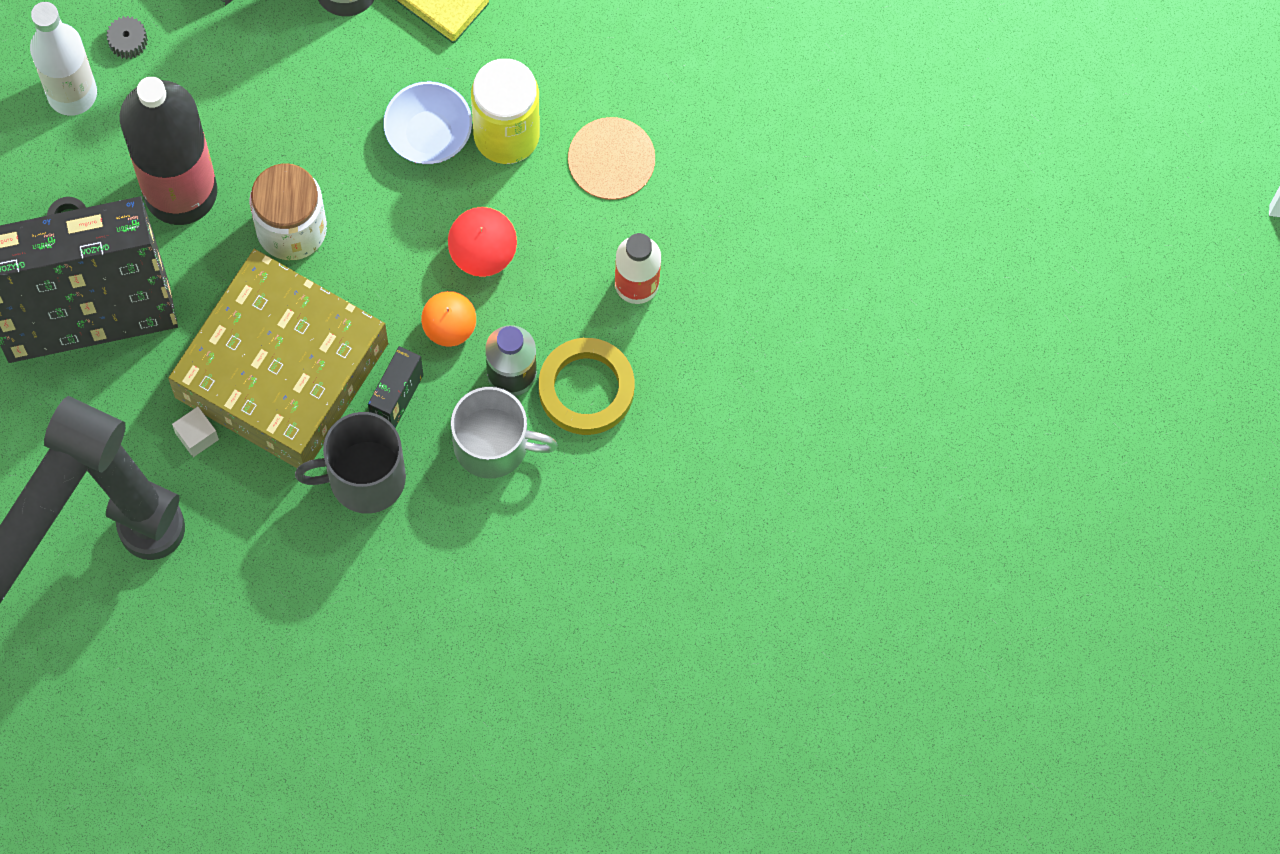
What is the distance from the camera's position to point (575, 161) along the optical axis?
419.9 centimetres

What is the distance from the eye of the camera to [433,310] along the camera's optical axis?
13.409ft

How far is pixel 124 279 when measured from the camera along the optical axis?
394.3 cm

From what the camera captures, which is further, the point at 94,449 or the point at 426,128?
the point at 426,128

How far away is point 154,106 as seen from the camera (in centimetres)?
389.4

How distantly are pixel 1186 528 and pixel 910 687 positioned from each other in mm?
376

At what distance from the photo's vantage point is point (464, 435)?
4096 millimetres

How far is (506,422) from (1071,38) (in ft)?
2.745

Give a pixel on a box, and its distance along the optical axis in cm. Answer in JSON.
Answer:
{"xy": [397, 386], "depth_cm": 403.9}

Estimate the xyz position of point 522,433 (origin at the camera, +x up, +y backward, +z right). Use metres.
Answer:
(-0.007, -4.021, -0.134)

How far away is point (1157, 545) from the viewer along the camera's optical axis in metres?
4.078

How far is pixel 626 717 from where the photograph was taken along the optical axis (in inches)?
157.73

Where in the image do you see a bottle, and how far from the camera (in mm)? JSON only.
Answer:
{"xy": [61, 62], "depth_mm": 4068}

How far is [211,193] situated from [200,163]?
10.8cm

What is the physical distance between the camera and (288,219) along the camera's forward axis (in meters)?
4.052

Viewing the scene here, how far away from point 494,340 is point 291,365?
23.5cm

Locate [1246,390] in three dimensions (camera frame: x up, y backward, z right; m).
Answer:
(0.043, -4.136, 0.711)
